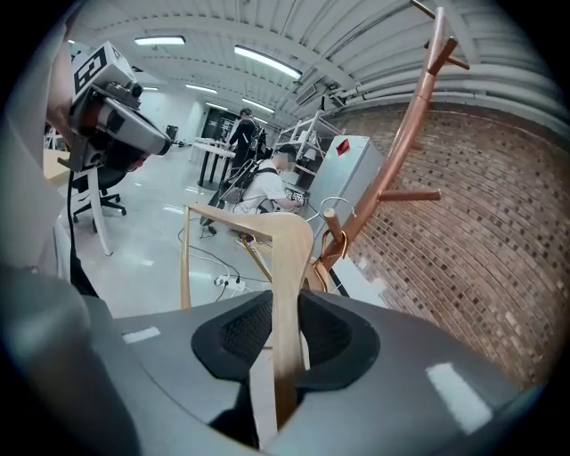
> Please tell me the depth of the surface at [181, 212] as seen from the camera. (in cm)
Around 147.0 cm.
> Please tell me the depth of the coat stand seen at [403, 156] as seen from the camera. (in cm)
Around 16.2 cm.
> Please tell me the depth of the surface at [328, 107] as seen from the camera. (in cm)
Around 240.1 cm.
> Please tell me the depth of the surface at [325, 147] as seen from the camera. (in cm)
Around 252.2 cm.
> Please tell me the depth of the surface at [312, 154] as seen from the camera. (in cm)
Around 222.2 cm.
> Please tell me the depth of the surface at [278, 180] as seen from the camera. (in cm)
Around 117.9 cm.
